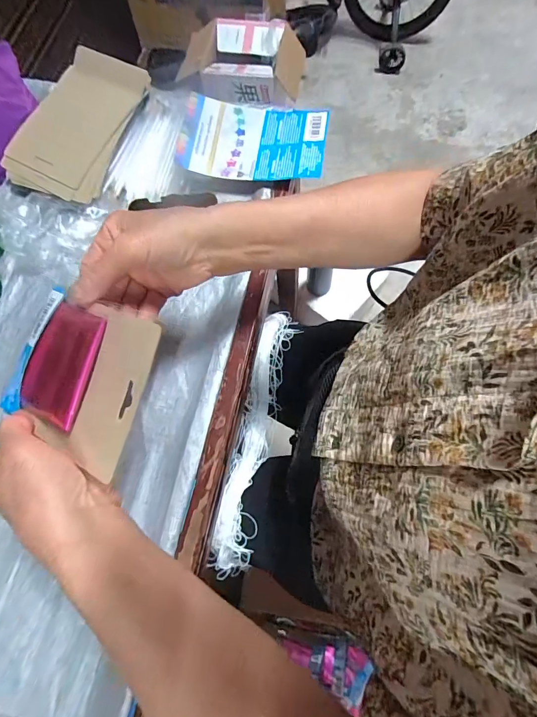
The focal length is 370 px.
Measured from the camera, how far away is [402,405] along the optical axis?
0.901 feet

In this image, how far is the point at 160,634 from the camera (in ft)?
0.768

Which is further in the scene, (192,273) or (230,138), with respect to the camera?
(230,138)

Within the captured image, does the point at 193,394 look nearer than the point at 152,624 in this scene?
No

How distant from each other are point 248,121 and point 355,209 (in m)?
0.251

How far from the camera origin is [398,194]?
0.339 metres

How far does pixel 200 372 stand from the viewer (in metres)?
0.402

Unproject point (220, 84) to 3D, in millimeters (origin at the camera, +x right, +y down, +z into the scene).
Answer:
(-148, -850, 1140)

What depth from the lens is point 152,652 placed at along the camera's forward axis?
22.8 centimetres

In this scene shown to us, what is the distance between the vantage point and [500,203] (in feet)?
0.859

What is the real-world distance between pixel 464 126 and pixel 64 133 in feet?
4.708

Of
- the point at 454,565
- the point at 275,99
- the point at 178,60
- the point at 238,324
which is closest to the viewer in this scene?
the point at 454,565

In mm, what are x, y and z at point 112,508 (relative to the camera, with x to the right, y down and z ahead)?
(-109, 105, 268)

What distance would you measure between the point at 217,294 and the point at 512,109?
5.226 ft

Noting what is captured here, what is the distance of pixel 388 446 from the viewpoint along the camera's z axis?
0.273 metres

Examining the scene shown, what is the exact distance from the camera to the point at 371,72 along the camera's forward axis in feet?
4.914

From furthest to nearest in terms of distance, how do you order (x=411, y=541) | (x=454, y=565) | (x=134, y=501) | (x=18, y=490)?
(x=134, y=501), (x=18, y=490), (x=411, y=541), (x=454, y=565)

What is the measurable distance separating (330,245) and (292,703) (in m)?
0.334

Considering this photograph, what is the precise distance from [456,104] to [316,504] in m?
1.684

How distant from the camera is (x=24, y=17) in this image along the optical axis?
4.450 feet

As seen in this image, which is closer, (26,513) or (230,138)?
(26,513)

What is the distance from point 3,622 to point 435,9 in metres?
2.281

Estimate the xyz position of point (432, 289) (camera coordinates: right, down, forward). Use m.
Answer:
(0.153, -0.064, 0.346)
